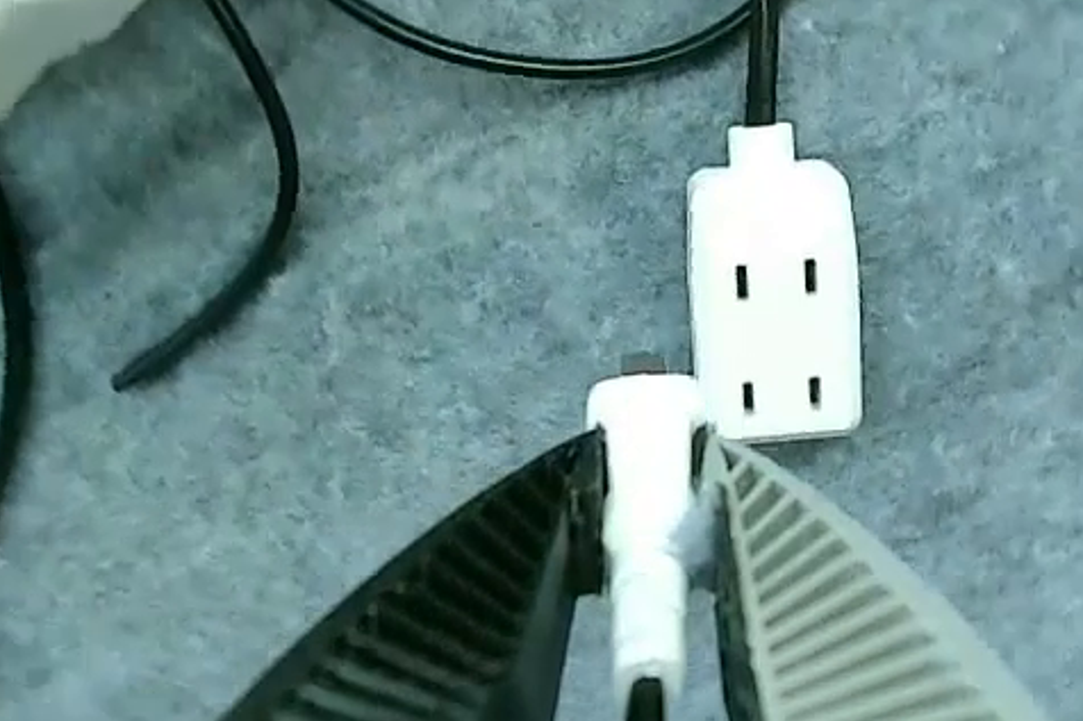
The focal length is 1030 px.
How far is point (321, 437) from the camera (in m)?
0.208
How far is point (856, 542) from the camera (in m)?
0.108
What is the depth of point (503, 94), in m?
0.191
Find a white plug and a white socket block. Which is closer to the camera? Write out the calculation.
White plug: at (645, 537), depth ≈ 12.6 cm
White socket block: at (776, 308), depth ≈ 18.4 cm
Compare the depths: 12.6 < 18.4
Closer: white plug
